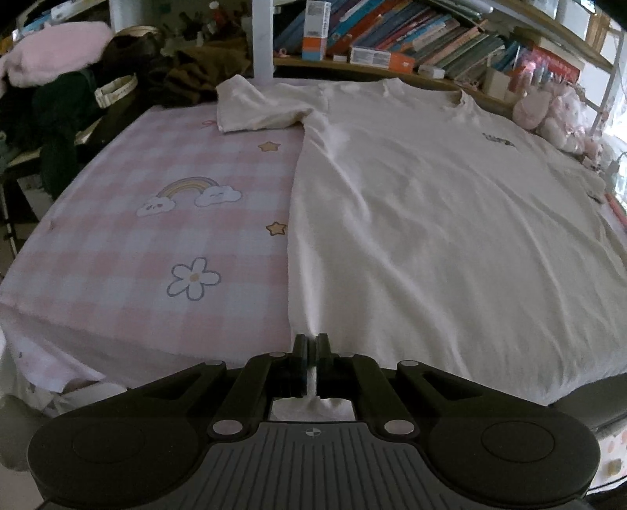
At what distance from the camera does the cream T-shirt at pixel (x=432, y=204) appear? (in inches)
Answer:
It's about 10.2 in away.
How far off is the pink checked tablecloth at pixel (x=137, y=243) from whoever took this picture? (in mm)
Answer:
211 mm.
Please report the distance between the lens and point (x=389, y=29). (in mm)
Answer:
Roughly 478 mm from the viewpoint.
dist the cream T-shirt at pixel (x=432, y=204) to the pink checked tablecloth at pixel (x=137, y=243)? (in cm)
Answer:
roughly 26.6 cm
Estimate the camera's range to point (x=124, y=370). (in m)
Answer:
That's 0.150 m.
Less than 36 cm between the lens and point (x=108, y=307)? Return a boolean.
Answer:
True
